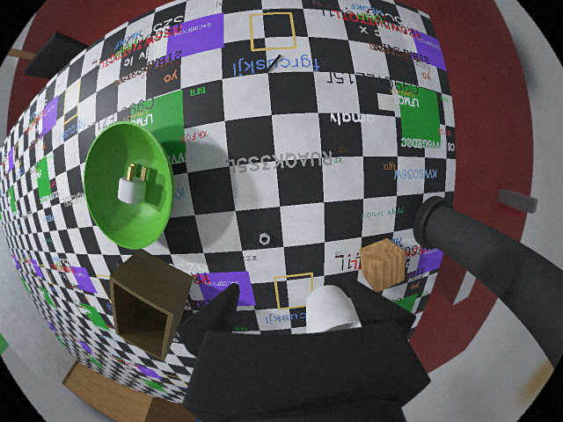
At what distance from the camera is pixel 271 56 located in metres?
0.191

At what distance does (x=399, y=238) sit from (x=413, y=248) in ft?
0.137

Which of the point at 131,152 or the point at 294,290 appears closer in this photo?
the point at 131,152

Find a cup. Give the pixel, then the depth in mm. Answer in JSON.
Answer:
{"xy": [330, 310], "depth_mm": 221}

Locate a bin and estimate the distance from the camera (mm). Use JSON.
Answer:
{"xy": [153, 290], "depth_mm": 200}

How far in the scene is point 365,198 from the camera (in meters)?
0.248

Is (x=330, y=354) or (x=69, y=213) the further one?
(x=69, y=213)

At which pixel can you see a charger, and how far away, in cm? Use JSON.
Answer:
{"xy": [133, 186], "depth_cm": 19.2}

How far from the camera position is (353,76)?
0.661 feet

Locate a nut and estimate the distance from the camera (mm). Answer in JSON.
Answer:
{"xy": [262, 241], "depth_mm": 252}

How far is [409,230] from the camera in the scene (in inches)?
10.52

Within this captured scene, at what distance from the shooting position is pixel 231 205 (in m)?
0.241

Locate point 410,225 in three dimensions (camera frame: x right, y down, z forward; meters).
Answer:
(0.204, 0.023, 0.265)

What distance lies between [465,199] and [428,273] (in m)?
1.773

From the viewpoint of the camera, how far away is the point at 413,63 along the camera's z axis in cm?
19.2

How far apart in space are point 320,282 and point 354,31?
14.86 inches

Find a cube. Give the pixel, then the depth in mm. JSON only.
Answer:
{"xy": [383, 265], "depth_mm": 223}

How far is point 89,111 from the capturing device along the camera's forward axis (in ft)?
0.594

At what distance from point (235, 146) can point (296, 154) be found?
74mm

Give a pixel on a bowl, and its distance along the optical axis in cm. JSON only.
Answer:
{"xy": [105, 180], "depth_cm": 19.8}

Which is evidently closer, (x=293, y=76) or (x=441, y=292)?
(x=293, y=76)

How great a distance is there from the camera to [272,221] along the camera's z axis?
250mm

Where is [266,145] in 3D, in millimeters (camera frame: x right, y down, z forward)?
(-18, -77, 223)
